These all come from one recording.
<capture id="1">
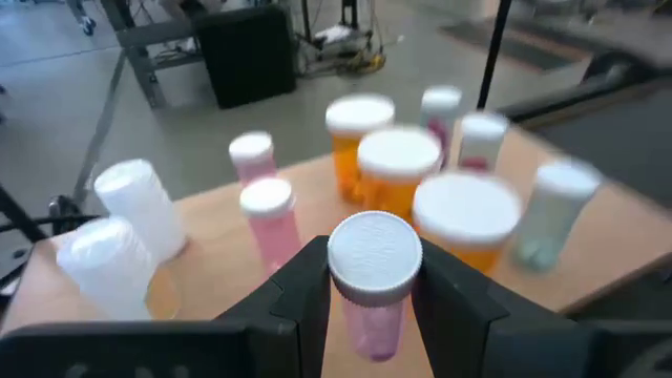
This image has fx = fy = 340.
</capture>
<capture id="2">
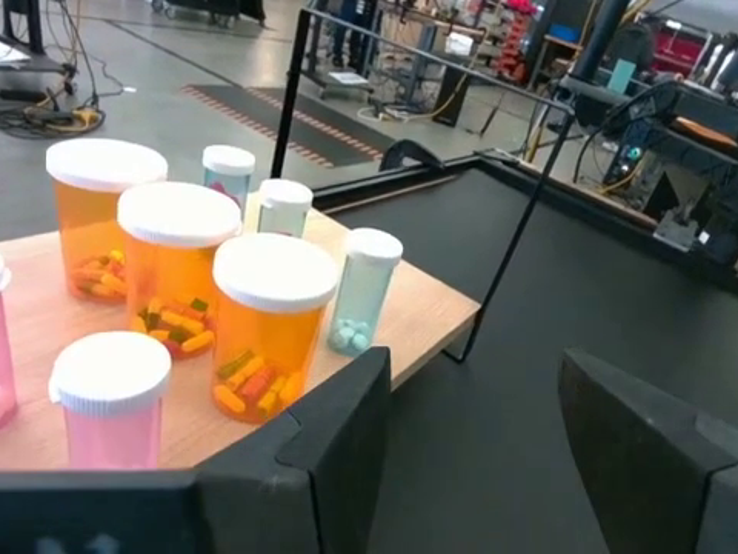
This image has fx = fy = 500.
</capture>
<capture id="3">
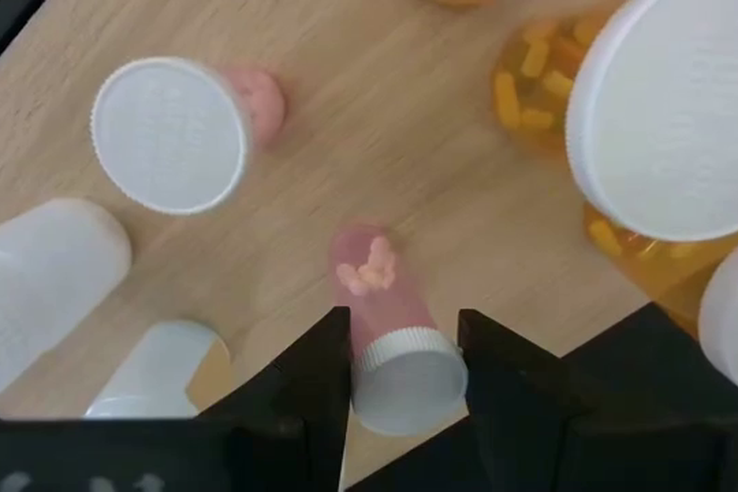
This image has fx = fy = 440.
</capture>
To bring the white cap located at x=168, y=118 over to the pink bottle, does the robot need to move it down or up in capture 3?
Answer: down
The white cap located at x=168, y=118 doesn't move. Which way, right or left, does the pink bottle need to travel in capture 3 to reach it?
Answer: left
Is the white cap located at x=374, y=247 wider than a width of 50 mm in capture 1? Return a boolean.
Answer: false
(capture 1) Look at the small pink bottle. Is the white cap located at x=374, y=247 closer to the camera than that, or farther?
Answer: closer
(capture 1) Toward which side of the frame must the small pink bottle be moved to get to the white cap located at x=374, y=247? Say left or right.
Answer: right
